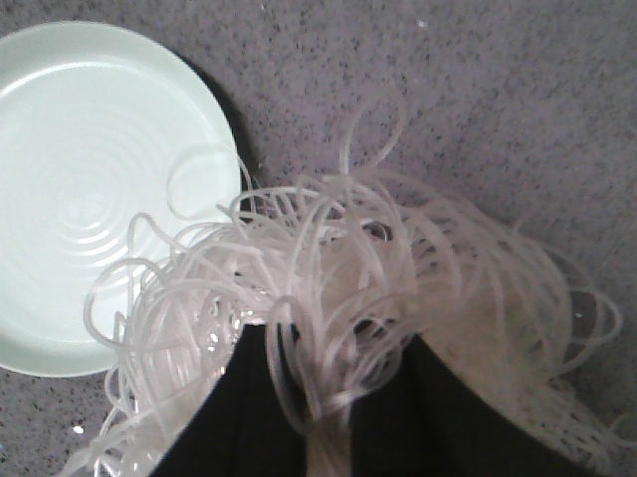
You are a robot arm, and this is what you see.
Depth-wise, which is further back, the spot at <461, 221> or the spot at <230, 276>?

the spot at <461, 221>

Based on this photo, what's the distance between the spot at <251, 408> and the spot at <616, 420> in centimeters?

about 25.1 cm

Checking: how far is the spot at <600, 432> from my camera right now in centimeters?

about 25.5 cm

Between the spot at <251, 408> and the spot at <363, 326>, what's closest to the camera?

the spot at <251, 408>

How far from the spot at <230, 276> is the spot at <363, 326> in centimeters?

about 6.9 cm

